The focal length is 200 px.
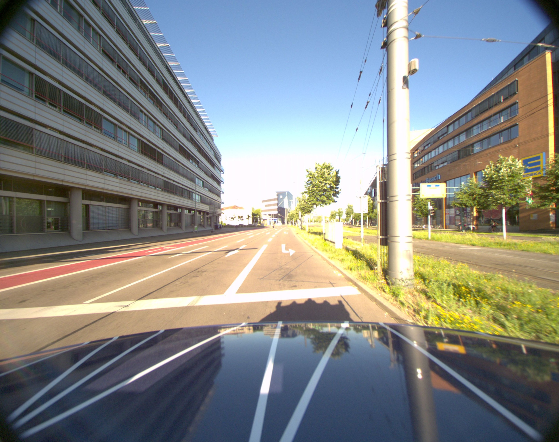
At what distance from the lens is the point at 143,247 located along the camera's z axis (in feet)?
53.0

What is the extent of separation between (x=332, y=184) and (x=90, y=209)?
19468mm

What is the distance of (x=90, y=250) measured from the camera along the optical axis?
13.3m

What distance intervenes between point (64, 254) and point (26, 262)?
214 cm

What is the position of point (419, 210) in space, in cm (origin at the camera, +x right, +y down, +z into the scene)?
(2679, -252, 3792)

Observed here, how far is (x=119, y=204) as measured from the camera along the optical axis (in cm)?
1930

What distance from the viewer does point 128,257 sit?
1070 cm

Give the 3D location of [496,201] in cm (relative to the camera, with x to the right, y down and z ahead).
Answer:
(1599, -161, 1454)

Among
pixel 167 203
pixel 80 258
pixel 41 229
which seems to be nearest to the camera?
pixel 80 258

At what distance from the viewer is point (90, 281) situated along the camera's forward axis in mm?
6083

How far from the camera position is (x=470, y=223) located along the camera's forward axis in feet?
120

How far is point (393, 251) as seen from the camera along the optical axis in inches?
167

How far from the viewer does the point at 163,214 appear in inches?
1033

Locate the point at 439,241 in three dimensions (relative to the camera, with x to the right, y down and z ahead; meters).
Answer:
(13.40, 1.53, 16.54)

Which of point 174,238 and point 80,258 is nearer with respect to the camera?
point 80,258

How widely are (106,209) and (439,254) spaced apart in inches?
999

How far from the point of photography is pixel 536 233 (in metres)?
24.9

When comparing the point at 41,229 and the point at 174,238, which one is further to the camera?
the point at 174,238

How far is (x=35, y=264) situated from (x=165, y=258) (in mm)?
6011

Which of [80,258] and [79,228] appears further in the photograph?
[79,228]

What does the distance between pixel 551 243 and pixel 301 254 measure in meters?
17.2

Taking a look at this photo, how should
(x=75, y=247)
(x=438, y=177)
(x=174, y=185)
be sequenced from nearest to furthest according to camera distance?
(x=75, y=247) < (x=174, y=185) < (x=438, y=177)

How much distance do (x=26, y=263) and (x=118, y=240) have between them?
883 cm
